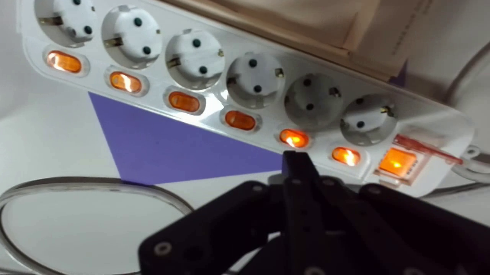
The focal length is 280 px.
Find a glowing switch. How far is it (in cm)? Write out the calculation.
Pixel: (294, 138)
Edges: (279, 133), (309, 143)
Apparent span = √((309 - 279)² + (143 - 133)²) = 32 px
Physical span ≈ 2.3 cm
Depth = focal length × physical span / apparent span = 280 × 2.3 / 32 = 20.1 cm
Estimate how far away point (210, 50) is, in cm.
19.1
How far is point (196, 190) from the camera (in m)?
0.273
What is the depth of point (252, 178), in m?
0.265
